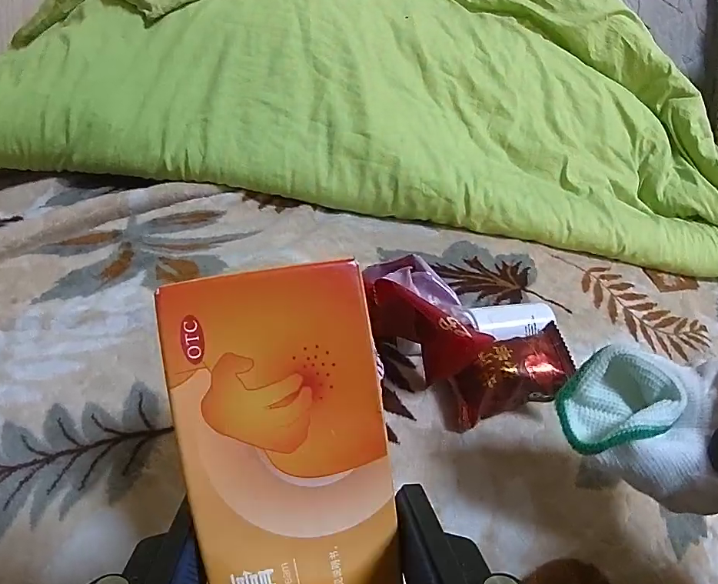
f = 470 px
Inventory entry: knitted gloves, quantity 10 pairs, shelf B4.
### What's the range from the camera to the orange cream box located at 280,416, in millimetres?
It's roughly 96 mm from the lens.

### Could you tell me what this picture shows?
A gripper is at an orange box over a leaf-patterned blanket, with shiny red wrapped items, a white knitted item with a green edge, and a bright green cover behind.

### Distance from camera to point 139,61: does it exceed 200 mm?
yes

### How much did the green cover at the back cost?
The photo can't tell me its price.

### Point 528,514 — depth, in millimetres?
It's 182 mm away.

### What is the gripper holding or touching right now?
An orange medicine box marked OTC.

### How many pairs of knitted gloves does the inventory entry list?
10 pairs.

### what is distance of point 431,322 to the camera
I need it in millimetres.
Point 431,322 sits about 209 mm away.

